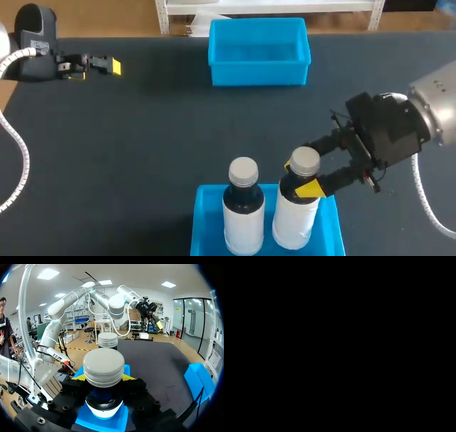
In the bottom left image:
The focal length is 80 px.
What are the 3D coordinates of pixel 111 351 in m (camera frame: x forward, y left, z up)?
(0.090, 0.001, -0.004)

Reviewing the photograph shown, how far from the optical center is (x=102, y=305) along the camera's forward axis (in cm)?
53.0

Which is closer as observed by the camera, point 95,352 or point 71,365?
point 95,352

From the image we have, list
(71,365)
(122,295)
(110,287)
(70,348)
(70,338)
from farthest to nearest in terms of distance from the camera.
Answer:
1. (110,287)
2. (70,338)
3. (70,348)
4. (71,365)
5. (122,295)

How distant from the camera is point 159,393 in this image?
0.694 feet

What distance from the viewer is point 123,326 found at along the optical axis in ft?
13.56

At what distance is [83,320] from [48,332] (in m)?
3.89

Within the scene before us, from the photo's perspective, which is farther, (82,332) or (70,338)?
(82,332)

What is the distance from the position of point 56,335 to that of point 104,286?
13.815 ft

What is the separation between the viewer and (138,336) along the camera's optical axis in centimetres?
252.5

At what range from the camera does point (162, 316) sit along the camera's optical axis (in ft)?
11.94

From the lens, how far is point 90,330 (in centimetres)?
244.7

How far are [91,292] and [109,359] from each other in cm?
70.5

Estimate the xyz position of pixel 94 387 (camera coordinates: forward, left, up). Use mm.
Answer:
(80, 21, -47)

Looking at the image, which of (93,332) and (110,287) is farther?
(110,287)

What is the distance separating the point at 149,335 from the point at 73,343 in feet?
10.83

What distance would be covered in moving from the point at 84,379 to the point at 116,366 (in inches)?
1.89

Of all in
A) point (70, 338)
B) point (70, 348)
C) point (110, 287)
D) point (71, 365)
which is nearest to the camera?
point (71, 365)

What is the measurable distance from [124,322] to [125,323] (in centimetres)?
7.3

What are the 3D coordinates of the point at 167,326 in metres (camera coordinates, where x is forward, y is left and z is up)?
(3.714, -3.519, 1.327)

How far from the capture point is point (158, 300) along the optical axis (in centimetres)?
322.2

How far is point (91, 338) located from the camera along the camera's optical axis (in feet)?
9.55

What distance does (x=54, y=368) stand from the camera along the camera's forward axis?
14.03 inches
